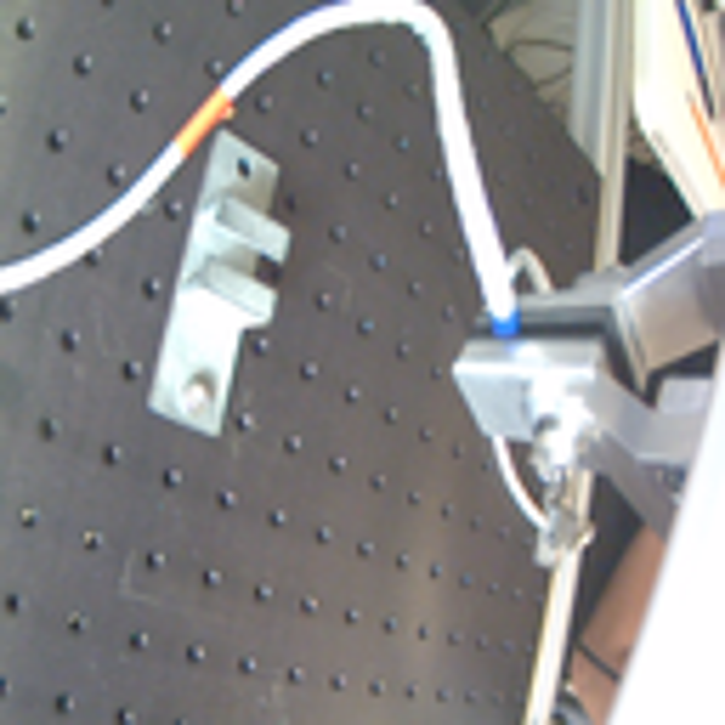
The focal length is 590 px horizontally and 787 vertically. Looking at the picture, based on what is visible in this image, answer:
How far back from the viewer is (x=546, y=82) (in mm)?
1412

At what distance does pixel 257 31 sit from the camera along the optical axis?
0.244m

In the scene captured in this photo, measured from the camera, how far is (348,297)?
0.892 feet

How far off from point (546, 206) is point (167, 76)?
0.819 feet

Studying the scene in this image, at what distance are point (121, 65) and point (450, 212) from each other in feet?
0.586

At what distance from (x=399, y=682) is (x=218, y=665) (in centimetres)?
10.4

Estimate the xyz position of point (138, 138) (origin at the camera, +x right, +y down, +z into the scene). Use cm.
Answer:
(-8.4, -6.4, 21.2)

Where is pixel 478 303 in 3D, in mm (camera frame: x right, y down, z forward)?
(68, -24, 326)

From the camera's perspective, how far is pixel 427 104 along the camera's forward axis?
0.305 metres

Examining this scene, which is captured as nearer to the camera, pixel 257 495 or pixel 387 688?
pixel 257 495

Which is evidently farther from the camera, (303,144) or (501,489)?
(501,489)

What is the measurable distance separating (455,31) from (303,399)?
0.186 meters

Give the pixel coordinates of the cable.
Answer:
[455, 127]

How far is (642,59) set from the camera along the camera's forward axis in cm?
51.3

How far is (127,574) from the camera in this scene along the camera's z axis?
0.208 meters

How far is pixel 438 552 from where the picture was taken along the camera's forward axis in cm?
30.7

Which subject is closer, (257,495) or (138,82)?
(138,82)

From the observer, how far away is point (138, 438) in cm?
21.3
